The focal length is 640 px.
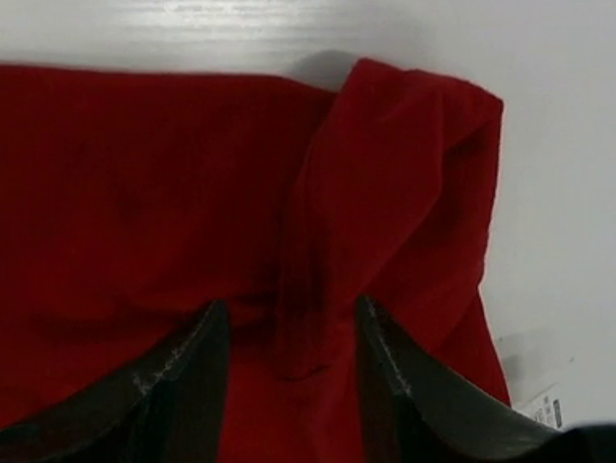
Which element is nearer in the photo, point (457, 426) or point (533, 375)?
point (457, 426)

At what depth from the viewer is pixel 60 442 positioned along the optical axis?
6.9 cm

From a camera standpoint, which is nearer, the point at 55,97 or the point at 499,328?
the point at 55,97

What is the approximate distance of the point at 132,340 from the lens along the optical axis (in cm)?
18.9

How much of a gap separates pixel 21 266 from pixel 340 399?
0.343 feet

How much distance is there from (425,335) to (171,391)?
132mm

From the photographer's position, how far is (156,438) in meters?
0.079

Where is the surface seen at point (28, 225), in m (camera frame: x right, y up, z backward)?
(-0.075, 0.002, -0.169)

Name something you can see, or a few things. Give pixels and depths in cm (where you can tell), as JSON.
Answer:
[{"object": "small white label", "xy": [539, 405]}, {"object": "bunched sleeve", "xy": [399, 158], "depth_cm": 17.0}]

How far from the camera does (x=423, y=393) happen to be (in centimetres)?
8.9

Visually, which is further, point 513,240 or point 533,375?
point 533,375

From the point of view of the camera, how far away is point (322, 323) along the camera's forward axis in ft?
0.597

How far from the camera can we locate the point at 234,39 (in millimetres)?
173

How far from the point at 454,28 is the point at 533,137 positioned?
0.051 m

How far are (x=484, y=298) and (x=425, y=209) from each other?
77 millimetres

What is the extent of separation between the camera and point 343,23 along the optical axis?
182 mm

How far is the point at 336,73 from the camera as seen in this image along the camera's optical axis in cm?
18.7

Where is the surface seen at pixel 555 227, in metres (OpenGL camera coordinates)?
(0.093, 0.002, -0.237)
